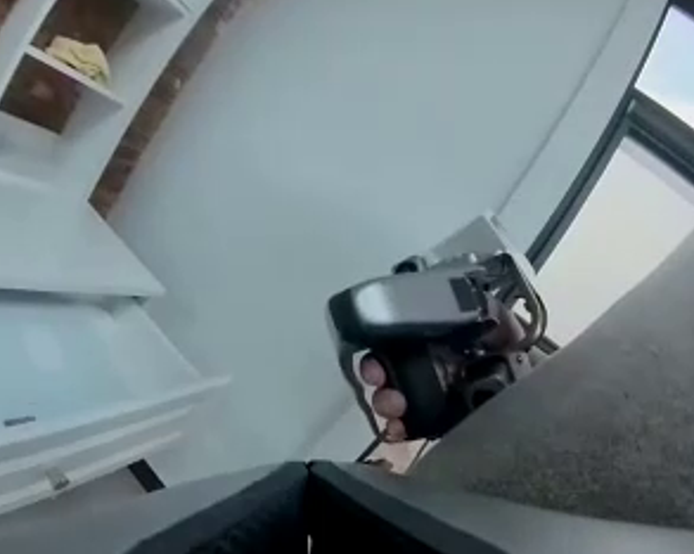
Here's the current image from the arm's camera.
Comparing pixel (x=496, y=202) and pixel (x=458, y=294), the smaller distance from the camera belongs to pixel (x=458, y=294).
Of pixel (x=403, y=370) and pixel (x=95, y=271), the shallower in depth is pixel (x=403, y=370).
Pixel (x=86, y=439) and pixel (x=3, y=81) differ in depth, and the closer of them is pixel (x=86, y=439).
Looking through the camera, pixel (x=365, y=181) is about 86.8 cm away.
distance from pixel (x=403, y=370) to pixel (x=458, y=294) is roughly 5.2 cm
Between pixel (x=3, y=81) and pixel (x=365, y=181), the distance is 79.5 cm.
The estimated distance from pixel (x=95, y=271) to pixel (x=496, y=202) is 82.3 cm.
